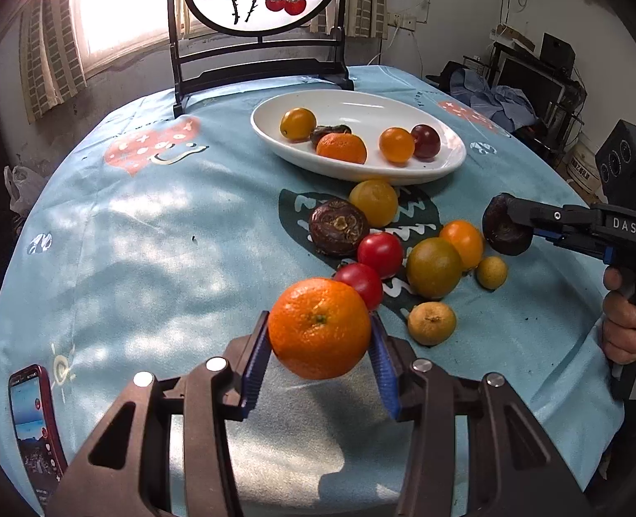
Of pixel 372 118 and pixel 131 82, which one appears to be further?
pixel 131 82

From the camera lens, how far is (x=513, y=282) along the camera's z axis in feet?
0.554

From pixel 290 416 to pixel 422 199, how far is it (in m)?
0.212

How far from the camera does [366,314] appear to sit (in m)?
0.107

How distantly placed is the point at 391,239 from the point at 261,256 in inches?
3.54

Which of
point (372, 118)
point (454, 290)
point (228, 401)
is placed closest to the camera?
point (228, 401)

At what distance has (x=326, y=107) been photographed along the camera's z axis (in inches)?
13.01

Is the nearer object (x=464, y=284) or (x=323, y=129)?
(x=464, y=284)

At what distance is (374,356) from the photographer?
10.0 cm

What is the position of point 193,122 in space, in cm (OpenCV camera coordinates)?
(-18.8, -20.3, 30.9)

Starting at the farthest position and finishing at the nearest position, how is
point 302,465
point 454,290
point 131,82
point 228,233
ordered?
point 131,82
point 228,233
point 454,290
point 302,465

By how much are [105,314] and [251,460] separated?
5.61 inches

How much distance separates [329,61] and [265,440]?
63.0 centimetres

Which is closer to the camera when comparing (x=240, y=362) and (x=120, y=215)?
(x=240, y=362)

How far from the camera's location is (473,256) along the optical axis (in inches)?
6.30

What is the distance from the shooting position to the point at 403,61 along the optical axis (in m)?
0.981

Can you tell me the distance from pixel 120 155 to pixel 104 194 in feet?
0.278

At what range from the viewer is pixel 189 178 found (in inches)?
8.93

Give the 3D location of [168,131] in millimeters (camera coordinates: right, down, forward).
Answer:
(-224, -189, 298)

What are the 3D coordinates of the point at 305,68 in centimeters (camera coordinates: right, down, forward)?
(-2.6, -40.7, 43.4)

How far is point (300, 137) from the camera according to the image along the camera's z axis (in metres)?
0.257

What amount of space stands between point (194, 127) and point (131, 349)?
31.3 cm

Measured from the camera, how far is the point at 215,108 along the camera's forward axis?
0.341 meters
